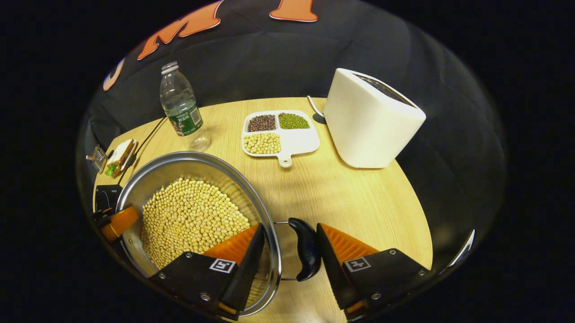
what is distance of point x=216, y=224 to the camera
around 159 millimetres
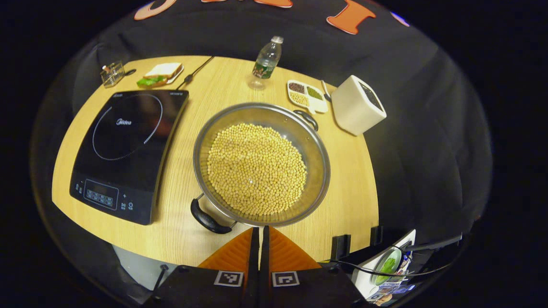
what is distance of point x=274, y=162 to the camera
around 293 millimetres
